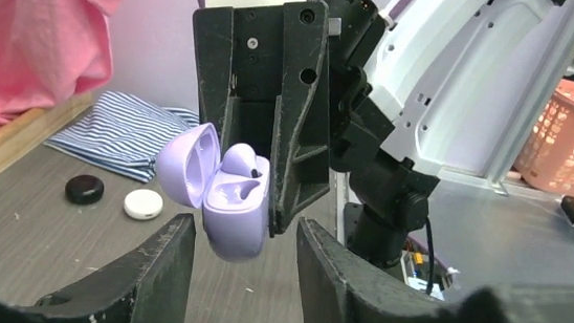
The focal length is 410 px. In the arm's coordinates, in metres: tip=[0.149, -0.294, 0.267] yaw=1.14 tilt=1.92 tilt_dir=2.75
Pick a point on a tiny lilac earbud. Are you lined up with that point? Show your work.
Tiny lilac earbud: at (239, 162)
Going straight down, the gripper lands at: (243, 223)
Offset right in the picture ≈ -0.004 m
Offset up in the picture ≈ 0.013 m
Picture right, in the arm's axes = (cos(yaw), sin(yaw)) = (cos(1.14), sin(1.14)) = (0.418, 0.909)
Picture up, in the arm's axes = (-sin(yaw), cos(yaw)) = (-0.909, 0.418)
Move = offset right × picture right + offset up × picture up = -0.004 × (0.418, 0.909) + 0.013 × (-0.909, 0.418) = (-0.013, 0.002) m
Goal = tip + move = (0.149, -0.294) + (-0.013, 0.002) = (0.136, -0.292) m
Length of the move = √((-0.013)² + 0.002²) = 0.013 m
Lined up (within 0.02 m)? 0.013 < 0.02, so yes
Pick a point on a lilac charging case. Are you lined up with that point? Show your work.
Lilac charging case: at (234, 200)
Going straight down, the gripper lands at: (243, 223)
Offset right in the picture ≈ -0.004 m
Offset up in the picture ≈ -0.007 m, after correcting for the viewing angle (in raw pixels, the point is above the landing spot)
Picture right, in the arm's axes = (cos(yaw), sin(yaw)) = (cos(1.14), sin(1.14)) = (0.418, 0.909)
Picture up, in the arm's axes = (-sin(yaw), cos(yaw)) = (-0.909, 0.418)
Move = offset right × picture right + offset up × picture up = -0.004 × (0.418, 0.909) + (-0.007) × (-0.909, 0.418) = (0.005, -0.007) m
Goal = tip + move = (0.149, -0.294) + (0.005, -0.007) = (0.154, -0.301) m
Length of the move = √(0.005² + (-0.007)²) = 0.009 m
Lined up (within 0.02 m)? 0.009 < 0.02, so yes
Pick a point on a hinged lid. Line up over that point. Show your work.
Hinged lid: at (188, 162)
Going straight down, the gripper lands at: (243, 223)
Offset right in the picture ≈ -0.021 m
Offset up in the picture ≈ -0.003 m
Picture right, in the arm's axes = (cos(yaw), sin(yaw)) = (cos(1.14), sin(1.14)) = (0.418, 0.909)
Picture up, in the arm's axes = (-sin(yaw), cos(yaw)) = (-0.909, 0.418)
Move = offset right × picture right + offset up × picture up = -0.021 × (0.418, 0.909) + (-0.003) × (-0.909, 0.418) = (-0.006, -0.020) m
Goal = tip + move = (0.149, -0.294) + (-0.006, -0.020) = (0.143, -0.314) m
Length of the move = √((-0.006)² + (-0.020)²) = 0.021 m
Lined up before moving (within 0.02 m)? 0.021 ≥ 0.02, so no
